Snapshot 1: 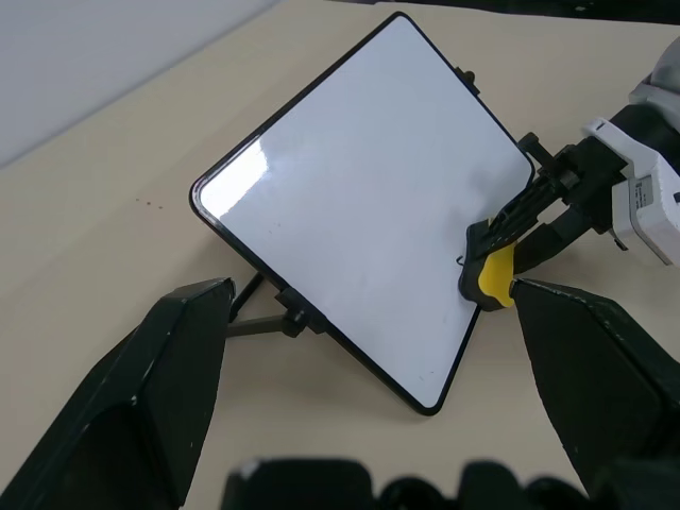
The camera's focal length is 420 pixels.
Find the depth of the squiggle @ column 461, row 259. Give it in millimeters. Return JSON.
{"estimate_mm": 304}
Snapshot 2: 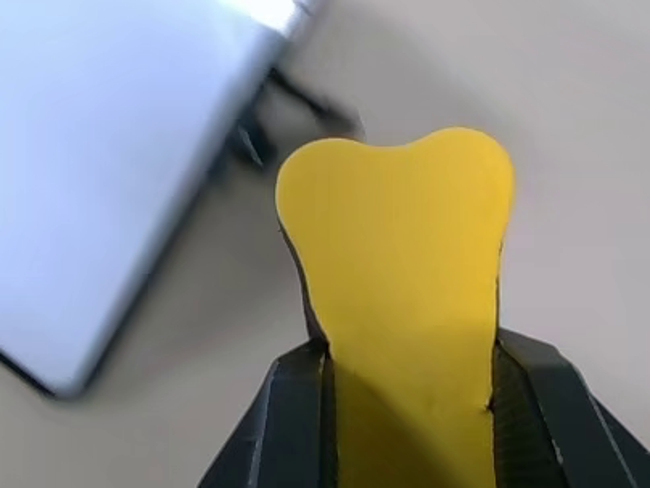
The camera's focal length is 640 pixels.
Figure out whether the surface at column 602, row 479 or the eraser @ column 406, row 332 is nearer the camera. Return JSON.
{"estimate": "surface at column 602, row 479"}
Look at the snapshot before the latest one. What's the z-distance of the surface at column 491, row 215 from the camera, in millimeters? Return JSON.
{"estimate_mm": 335}
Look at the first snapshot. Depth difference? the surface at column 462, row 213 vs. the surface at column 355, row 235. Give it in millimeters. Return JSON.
{"estimate_mm": 57}
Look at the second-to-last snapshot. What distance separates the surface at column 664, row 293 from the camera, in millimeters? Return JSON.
{"estimate_mm": 288}
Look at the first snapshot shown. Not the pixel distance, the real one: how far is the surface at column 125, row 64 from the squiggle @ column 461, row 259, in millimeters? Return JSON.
{"estimate_mm": 522}
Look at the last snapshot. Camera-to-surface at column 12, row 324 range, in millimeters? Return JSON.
{"estimate_mm": 222}
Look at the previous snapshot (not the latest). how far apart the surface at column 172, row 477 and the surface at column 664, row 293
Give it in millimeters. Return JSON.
{"estimate_mm": 336}
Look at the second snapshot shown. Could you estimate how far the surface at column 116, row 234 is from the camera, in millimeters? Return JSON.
{"estimate_mm": 211}
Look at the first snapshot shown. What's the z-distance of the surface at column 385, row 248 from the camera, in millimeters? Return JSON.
{"estimate_mm": 272}
